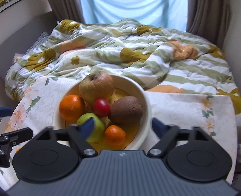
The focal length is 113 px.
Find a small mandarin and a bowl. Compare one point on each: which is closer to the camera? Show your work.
Small mandarin: pixel (115, 134), depth ≈ 16.7 cm
Bowl: pixel (146, 96), depth ≈ 20.6 cm
Depths: 16.7 < 20.6
Closer: small mandarin
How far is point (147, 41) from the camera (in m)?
0.765
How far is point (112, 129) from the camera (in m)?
0.171
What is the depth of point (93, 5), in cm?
110.9
